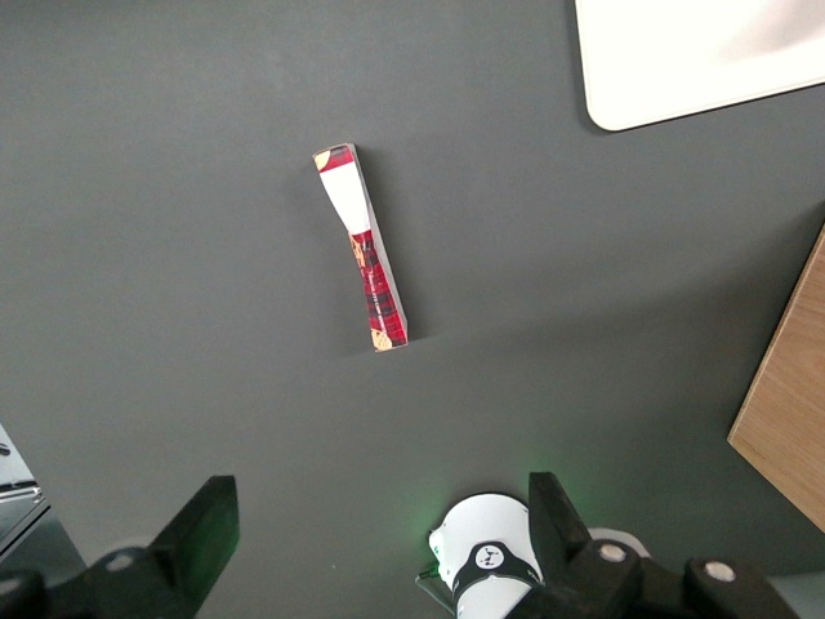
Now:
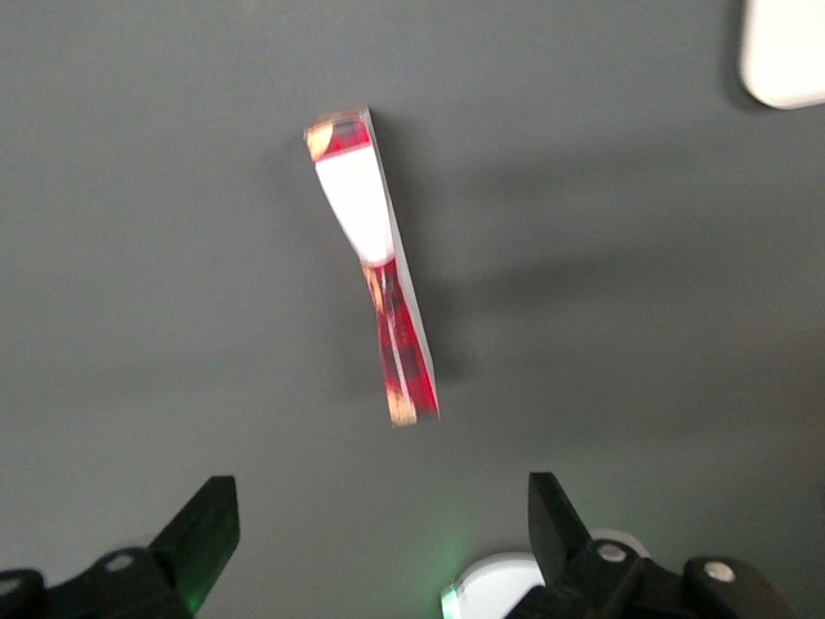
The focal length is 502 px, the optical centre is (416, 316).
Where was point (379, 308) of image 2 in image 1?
[362, 265]
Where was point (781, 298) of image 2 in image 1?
[647, 260]
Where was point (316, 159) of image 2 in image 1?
[320, 171]
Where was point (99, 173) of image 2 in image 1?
[181, 195]
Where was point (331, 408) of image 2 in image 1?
[336, 361]
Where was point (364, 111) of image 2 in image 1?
[350, 143]
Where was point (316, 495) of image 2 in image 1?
[326, 438]
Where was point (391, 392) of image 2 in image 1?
[373, 330]
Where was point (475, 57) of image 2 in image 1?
[418, 110]
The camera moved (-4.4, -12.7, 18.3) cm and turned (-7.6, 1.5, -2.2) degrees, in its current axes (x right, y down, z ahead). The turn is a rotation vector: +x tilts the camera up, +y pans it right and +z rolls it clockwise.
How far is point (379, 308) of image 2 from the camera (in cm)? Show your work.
Same point in image 1: (362, 265)
Lens distortion: small
Without the rotation = (362, 265) rotated by (7.6, -1.5, 2.2) degrees = (351, 194)
Disparity in y = 194 − 308 = -114 px
Pixels from centre = 194 − 316 = -122 px
Depth = (focal length × move down − pixels from centre × move ahead) ÷ disparity = (502 × (-12.7) − (-122) × 18.3) ÷ (-114) = (-6375.4 − (-2232.6)) ÷ (-114) = -4142.8 ÷ (-114) = 36.3 cm
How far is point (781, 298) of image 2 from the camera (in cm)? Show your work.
Same point in image 1: (647, 260)
Lens distortion: small
Without the rotation = (647, 260) rotated by (7.6, -1.5, 2.2) degrees = (640, 201)
Disparity in x = 640 − 781 = -141 px
Pixels from centre = 640 − 416 = 224 px
Depth = (focal length × move right − pixels from centre × move ahead) ÷ disparity = (502 × (-4.4) − 224 × 18.3) ÷ (-141) = (-2208.8 − 4099.2) ÷ (-141) = -6308 ÷ (-141) = 44.7 cm
